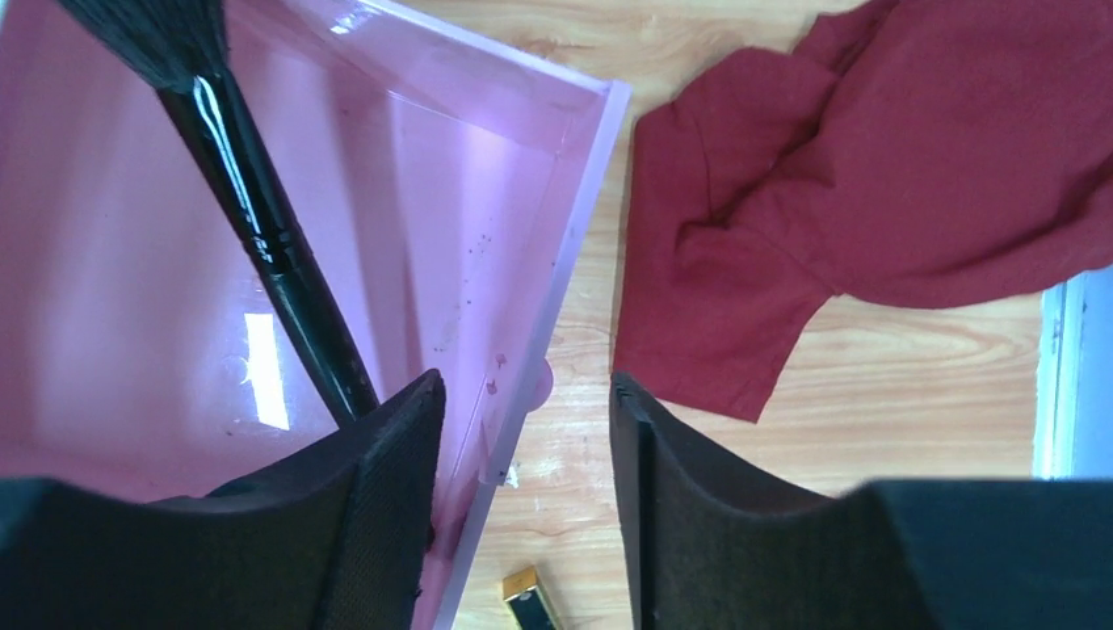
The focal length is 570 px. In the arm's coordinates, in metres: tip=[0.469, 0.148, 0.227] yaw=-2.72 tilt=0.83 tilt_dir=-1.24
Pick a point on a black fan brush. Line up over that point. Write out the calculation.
Black fan brush: at (164, 36)
Where the gripper would land: (509, 328)
Gap right in the image ≈ -0.074 m
Gap up in the image ≈ 0.076 m
Image right, in the arm's axes = (cos(yaw), sin(yaw)) = (cos(-2.72), sin(-2.72)) = (-0.912, -0.409)
Image up, in the arm's axes = (-sin(yaw), cos(yaw)) = (0.409, -0.912)
Move = gap right * image right + gap up * image up = -0.074 * (-0.912, -0.409) + 0.076 * (0.409, -0.912) = (0.099, -0.039) m
Target = tip + move = (0.469, 0.148) + (0.099, -0.039) = (0.568, 0.109) m
Length of the move = sqrt(0.099^2 + (-0.039)^2) = 0.106 m
Lined up before the move (within 0.02 m)? 0.106 >= 0.02, so no
